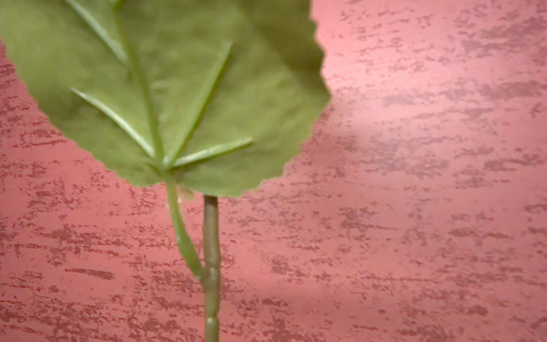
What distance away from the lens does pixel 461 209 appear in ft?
0.822

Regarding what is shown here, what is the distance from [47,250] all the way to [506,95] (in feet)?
1.391

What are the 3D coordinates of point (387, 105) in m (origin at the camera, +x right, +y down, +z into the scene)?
(0.081, -0.045, 0.267)

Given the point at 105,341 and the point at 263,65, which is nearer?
the point at 263,65

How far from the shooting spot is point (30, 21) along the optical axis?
6.4cm

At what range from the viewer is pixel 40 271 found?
31.1cm

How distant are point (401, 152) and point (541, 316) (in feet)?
0.409

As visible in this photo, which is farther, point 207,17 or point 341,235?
point 341,235

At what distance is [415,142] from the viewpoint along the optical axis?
26.1 centimetres

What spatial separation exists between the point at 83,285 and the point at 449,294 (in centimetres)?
31.9

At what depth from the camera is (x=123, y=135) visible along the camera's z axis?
77mm

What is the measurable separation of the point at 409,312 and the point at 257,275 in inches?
4.31

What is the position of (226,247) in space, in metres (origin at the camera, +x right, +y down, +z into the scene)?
(-0.043, 0.062, 0.275)

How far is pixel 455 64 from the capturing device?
263 mm

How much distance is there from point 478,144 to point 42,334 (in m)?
0.428

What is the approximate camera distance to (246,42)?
66mm

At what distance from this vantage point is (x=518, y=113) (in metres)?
0.253

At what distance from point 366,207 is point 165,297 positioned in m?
0.186

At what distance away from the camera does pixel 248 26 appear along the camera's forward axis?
2.52 inches

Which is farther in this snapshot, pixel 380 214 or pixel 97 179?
pixel 97 179

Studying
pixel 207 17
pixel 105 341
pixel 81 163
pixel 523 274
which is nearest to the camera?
pixel 207 17

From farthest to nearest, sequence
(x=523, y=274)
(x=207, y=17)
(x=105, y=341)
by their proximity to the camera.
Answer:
(x=105, y=341) → (x=523, y=274) → (x=207, y=17)

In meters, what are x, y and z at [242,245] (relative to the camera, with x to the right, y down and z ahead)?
(-0.029, 0.059, 0.273)
